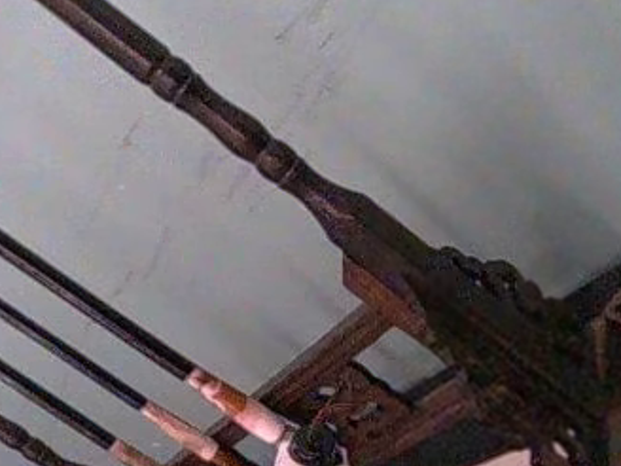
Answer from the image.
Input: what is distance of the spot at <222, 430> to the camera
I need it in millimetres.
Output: around 325 millimetres
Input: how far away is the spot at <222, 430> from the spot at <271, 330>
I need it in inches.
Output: around 5.6 inches
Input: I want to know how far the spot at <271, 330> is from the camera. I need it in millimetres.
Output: around 465 millimetres
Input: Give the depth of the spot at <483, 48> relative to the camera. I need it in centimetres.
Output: around 31.3 centimetres
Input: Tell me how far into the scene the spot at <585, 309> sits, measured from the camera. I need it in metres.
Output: around 0.350 metres
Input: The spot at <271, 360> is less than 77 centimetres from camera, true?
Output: yes
